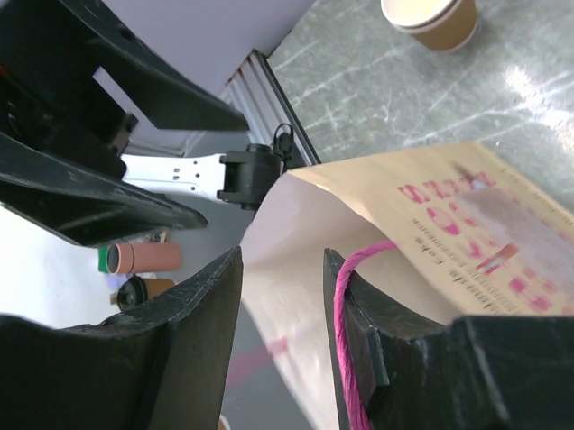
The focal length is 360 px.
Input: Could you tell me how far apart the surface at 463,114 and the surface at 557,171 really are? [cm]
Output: Roughly 12.0 centimetres.
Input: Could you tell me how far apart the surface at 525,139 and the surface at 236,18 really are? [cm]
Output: Roughly 48.8 centimetres.
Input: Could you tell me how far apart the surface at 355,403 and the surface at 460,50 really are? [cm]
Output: Roughly 47.3 centimetres.
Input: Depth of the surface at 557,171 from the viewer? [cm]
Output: Estimated at 35.5 centimetres.
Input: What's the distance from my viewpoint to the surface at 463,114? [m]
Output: It's 0.421 metres away.
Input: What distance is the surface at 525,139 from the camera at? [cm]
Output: Depth: 37.6 centimetres.
